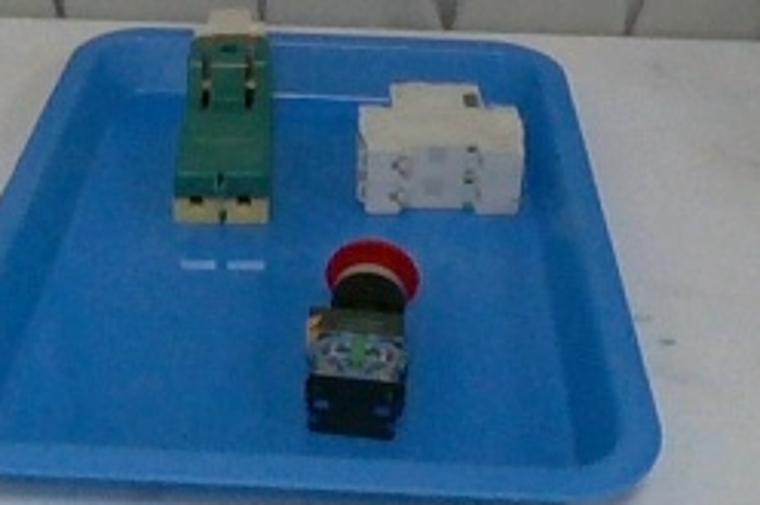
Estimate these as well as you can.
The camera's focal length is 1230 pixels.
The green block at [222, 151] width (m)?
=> ~0.043 metres.
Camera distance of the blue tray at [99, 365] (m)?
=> ~0.486 metres.
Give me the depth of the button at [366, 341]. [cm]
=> ~45.4 centimetres.
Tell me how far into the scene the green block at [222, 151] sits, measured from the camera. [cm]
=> ~57.2 centimetres.
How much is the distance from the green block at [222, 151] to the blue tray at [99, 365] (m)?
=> ~0.128 metres.
